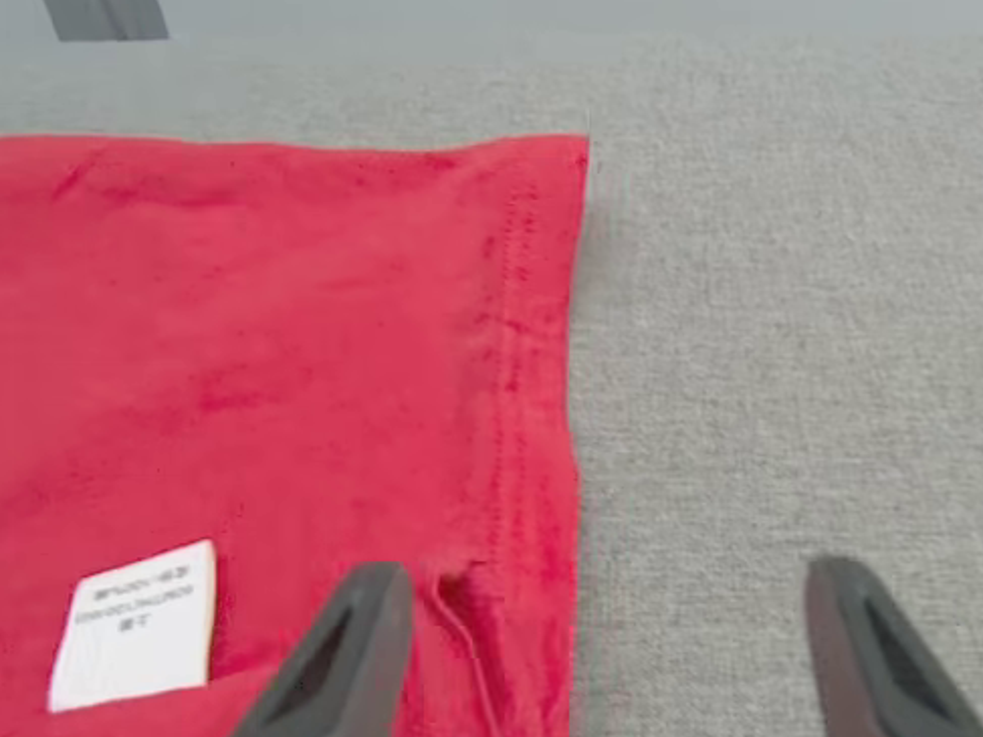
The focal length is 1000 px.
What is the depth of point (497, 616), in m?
0.166
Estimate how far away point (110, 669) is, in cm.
17.1
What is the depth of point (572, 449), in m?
0.216
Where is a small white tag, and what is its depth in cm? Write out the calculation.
Location: (134, 647)
Edge pixels: (63, 639), (212, 611)
Size in pixels = sqrt((212 - 63)^2 + (639 - 611)^2) = 152 px
Physical size ≈ 2.8 cm
Distance from the camera = focal length * physical size / size in pixels = 1000 * 2.8 / 152 = 18.4 cm
